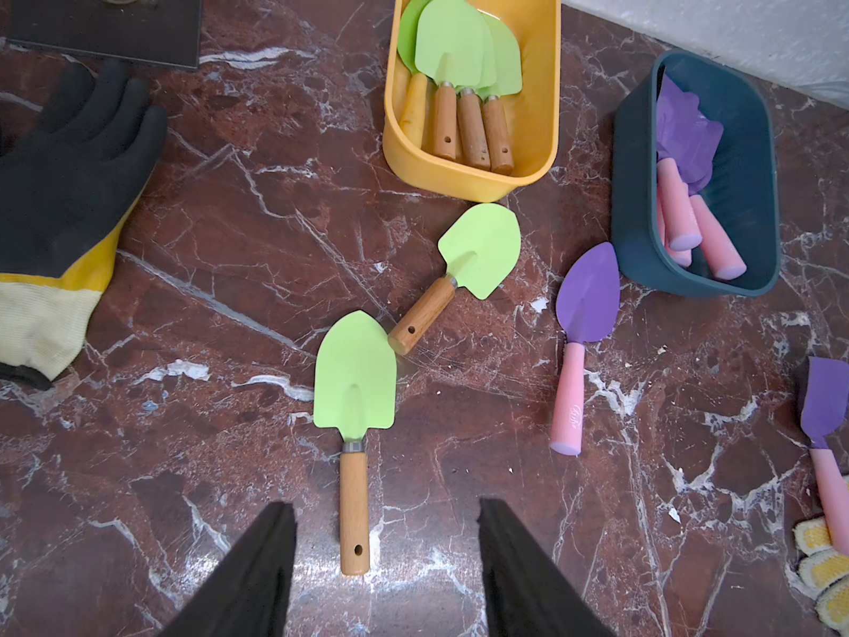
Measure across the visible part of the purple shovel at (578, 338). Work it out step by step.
Physical span ≈ 21.1 cm
Edge pixels: (551, 448), (602, 243)
Span in pixels = sqrt((602 - 551)^2 + (448 - 243)^2) = 211 px
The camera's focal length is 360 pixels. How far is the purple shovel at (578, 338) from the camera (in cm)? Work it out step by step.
Distance = focal length * physical span / span in pixels = 360 * 21.1 / 211 = 36.0 cm
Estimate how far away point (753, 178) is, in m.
0.406
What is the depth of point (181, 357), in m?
0.291
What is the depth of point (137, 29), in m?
0.320
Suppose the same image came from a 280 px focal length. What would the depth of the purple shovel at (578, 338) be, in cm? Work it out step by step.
Distance = focal length * physical span / span in pixels = 280 * 21.1 / 211 = 28.0 cm
